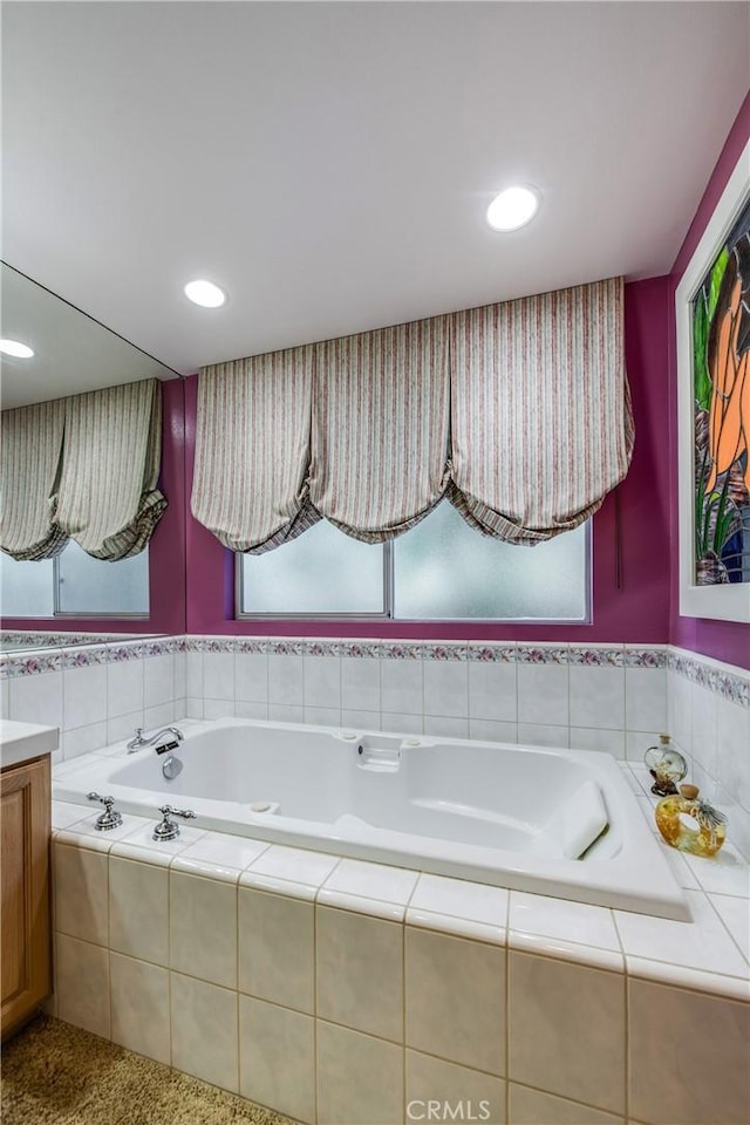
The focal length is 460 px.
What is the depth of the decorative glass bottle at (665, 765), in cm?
145.1
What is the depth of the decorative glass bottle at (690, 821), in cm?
113.6
